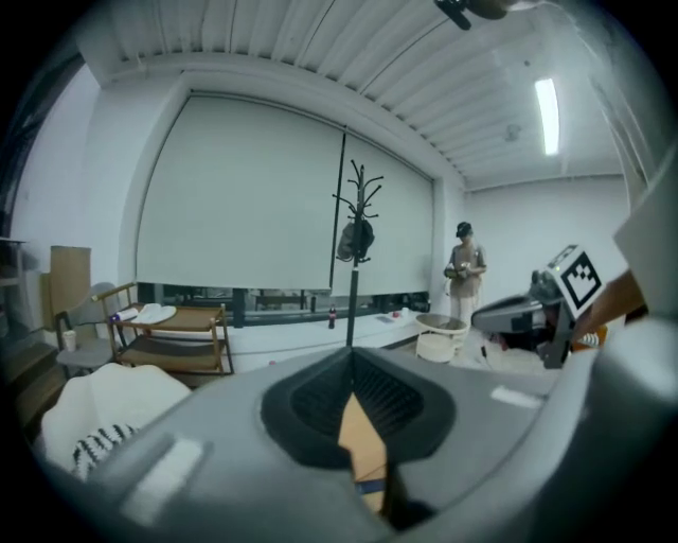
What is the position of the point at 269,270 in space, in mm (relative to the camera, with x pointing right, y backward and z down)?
(-658, -1284, 54)

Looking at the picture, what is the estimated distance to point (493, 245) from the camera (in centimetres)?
241.2

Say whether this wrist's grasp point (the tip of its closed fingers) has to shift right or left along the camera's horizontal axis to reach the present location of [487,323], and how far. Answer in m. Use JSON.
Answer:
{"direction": "right", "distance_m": 0.199}

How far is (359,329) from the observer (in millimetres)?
1581

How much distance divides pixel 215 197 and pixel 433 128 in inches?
104.46

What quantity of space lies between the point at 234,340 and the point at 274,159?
1573 mm

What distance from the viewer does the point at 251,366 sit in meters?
1.017

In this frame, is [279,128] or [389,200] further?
[389,200]

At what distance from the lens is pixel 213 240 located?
1040 mm

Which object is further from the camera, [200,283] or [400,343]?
[400,343]

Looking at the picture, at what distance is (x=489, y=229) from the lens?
2442 mm

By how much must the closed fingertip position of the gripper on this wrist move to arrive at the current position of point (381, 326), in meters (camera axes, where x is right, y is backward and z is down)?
(0.382, -1.590, 0.633)

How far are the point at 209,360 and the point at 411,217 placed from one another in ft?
8.370

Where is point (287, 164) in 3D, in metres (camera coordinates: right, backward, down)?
(-0.546, -1.289, -0.920)

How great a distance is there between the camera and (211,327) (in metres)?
0.599

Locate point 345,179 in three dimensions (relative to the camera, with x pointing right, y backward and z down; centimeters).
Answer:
(-1.1, -160.0, -91.0)

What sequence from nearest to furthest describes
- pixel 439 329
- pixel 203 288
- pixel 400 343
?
1. pixel 203 288
2. pixel 439 329
3. pixel 400 343

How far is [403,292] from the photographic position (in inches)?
84.54

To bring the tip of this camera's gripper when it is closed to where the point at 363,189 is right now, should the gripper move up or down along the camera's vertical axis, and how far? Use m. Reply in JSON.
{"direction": "up", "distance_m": 0.604}

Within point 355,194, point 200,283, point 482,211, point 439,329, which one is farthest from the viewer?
point 482,211

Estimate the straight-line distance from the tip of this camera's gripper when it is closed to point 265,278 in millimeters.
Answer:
1357

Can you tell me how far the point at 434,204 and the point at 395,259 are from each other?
1.339 m

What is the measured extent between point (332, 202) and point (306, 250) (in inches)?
21.86

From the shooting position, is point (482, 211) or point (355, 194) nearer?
point (355, 194)

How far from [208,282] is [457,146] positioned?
345.6 cm

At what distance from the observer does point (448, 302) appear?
247.9 cm

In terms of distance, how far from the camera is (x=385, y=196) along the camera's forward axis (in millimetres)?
1888
